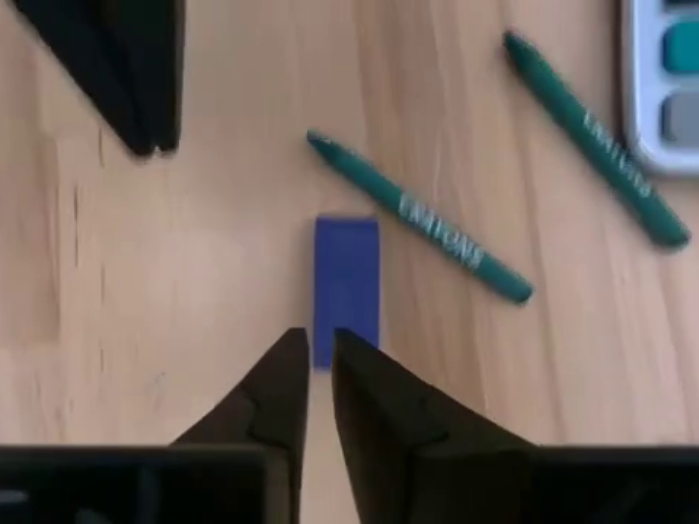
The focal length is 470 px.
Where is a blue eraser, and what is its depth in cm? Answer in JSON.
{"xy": [347, 267], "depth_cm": 15.0}
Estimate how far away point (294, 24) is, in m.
0.163
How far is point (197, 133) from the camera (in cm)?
16.3
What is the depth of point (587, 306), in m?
0.151
